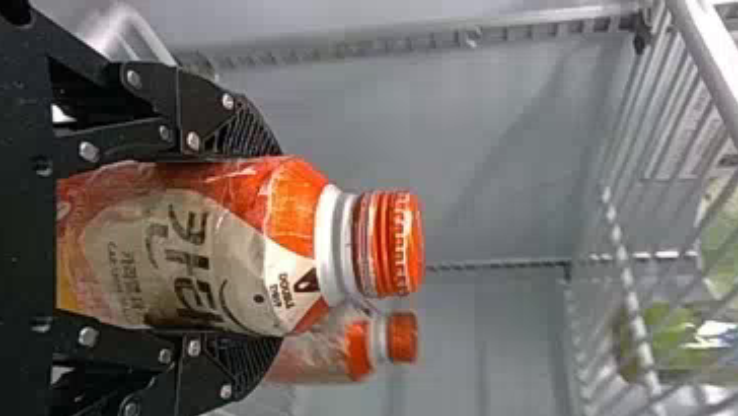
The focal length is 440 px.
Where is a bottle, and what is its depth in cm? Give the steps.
Pixel: (230, 246)
Edges: (240, 161), (240, 331)
Size in pixels = 331 - 161 = 170 px
True size: about 5.8 cm
Depth = focal length * true size / size in pixels = 440 * 5.8 / 170 = 15.0 cm
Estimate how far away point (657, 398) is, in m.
0.244
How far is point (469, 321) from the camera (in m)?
0.495
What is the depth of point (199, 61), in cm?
27.3
